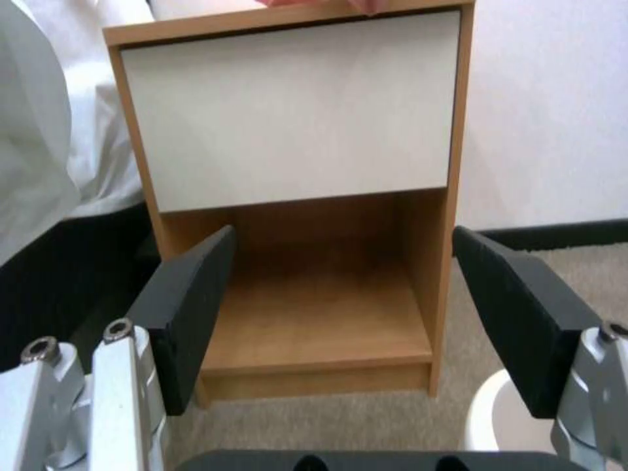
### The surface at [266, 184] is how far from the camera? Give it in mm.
390 mm

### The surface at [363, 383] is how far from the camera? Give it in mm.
524 mm

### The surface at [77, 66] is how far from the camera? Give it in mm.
396 mm

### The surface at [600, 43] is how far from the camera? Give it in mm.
612 mm

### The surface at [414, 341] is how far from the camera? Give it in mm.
513 mm

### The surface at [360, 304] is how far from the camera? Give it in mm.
591 mm

